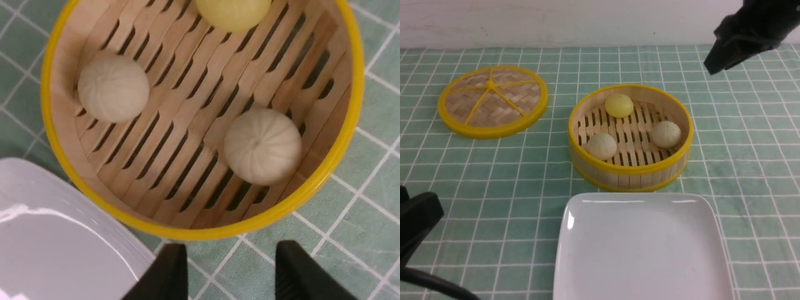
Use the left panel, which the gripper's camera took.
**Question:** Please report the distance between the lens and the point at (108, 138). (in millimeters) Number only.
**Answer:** 340

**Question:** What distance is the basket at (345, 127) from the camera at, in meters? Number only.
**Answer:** 0.263

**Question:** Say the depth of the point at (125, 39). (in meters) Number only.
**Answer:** 0.355

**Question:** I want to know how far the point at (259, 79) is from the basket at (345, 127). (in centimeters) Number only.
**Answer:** 8.2

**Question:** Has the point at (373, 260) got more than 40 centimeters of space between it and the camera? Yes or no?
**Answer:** no

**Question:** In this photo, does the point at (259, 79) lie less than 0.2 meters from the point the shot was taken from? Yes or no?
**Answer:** no

